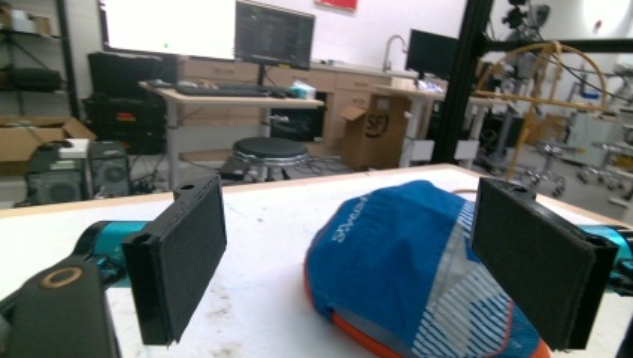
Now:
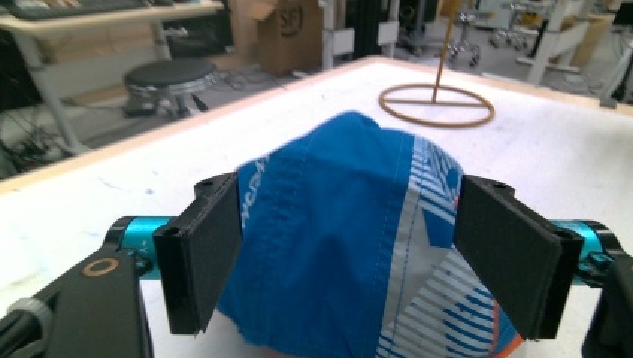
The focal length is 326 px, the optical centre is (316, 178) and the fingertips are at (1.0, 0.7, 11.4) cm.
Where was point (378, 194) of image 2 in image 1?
[437, 222]
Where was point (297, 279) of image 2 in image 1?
[378, 264]
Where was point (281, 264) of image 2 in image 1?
[369, 253]
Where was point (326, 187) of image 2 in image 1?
[405, 213]
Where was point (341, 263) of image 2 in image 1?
[407, 257]
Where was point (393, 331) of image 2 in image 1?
[434, 308]
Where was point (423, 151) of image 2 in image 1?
[470, 207]
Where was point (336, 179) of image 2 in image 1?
[412, 210]
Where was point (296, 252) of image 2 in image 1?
[380, 247]
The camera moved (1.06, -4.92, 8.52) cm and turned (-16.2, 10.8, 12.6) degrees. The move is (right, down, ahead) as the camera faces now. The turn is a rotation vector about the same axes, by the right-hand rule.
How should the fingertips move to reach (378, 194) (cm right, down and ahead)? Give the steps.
Same point in image 1: (437, 222)
Lens distortion: small
Without the rotation = (437, 222) rotated by (16.2, -10.8, -12.6) degrees = (368, 110)
Disparity in y = 110 - 194 = -84 px
Pixels from centre = 110 - 178 = -68 px
Depth = (focal length * move down - pixels from centre * move ahead) / disparity = (326 * (-4.92) - (-68) * 8.52) / (-84) = (-1603.92 - (-579.36)) / (-84) = -1024.56 / (-84) = 12.2 cm
Right of the camera = (x - centre x) * depth / focal length = (378 - 316) * 12.2 / 326 = 2.3 cm
Down from the camera = (y - centre y) * depth / focal length = (194 - 178) * 12.2 / 326 = 0.6 cm
Offset = (right, down, depth) - fingertips = (2.3, 0.6, 12.2) - (1.0, 0.7, 11.4) = (1.3, -0.1, 0.8) cm
Between the fingers? maybe
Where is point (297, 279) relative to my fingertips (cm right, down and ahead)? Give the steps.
Same point in image 1: (378, 264)
Lens distortion: small
Without the rotation = (378, 264) rotated by (16.2, -10.8, -12.6) degrees = (322, 161)
Disparity in y = 161 - 279 = -118 px
Pixels from centre = 161 - 178 = -17 px
Depth = (focal length * move down - pixels from centre * move ahead) / disparity = (326 * (-4.92) - (-17) * 8.52) / (-118) = (-1603.92 - (-144.84)) / (-118) = -1459.08 / (-118) = 12.4 cm
Right of the camera = (x - centre x) * depth / focal length = (297 - 316) * 12.4 / 326 = -0.7 cm
Down from the camera = (y - centre y) * depth / focal length = (279 - 178) * 12.4 / 326 = 3.8 cm
Offset = (right, down, depth) - fingertips = (-0.7, 3.8, 12.4) - (1.0, 0.7, 11.4) = (-1.7, 3.1, 1.0) cm
Between the fingers? no
